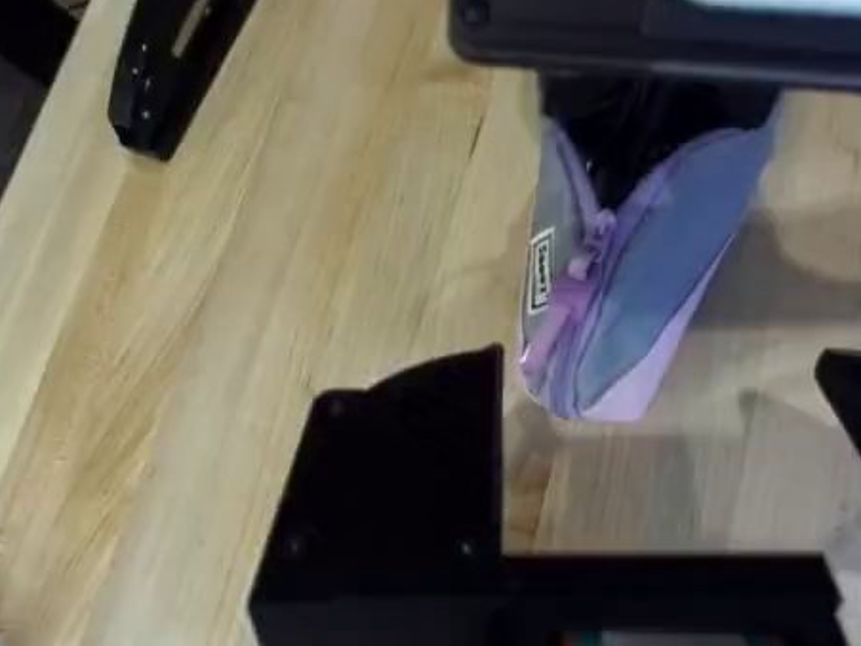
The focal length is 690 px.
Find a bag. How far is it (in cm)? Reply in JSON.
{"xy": [621, 258], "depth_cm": 29.6}
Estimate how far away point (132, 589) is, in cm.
38.2
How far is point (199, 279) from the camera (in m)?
0.426
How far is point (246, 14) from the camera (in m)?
0.472
